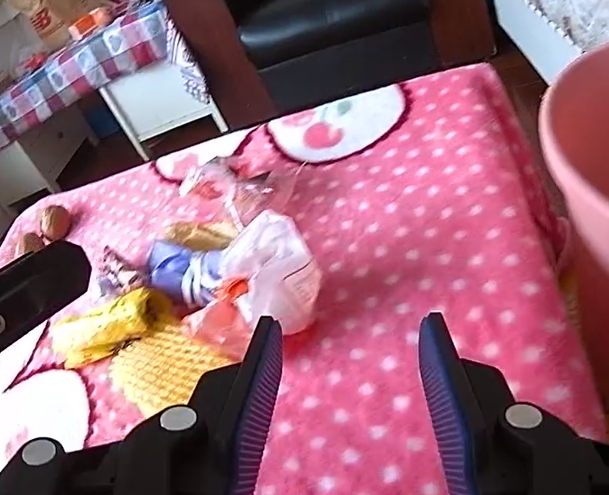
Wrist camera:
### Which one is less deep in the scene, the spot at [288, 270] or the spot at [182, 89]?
spot at [288, 270]

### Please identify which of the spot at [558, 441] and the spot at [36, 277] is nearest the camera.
spot at [558, 441]

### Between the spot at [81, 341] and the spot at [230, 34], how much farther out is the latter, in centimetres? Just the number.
103.3

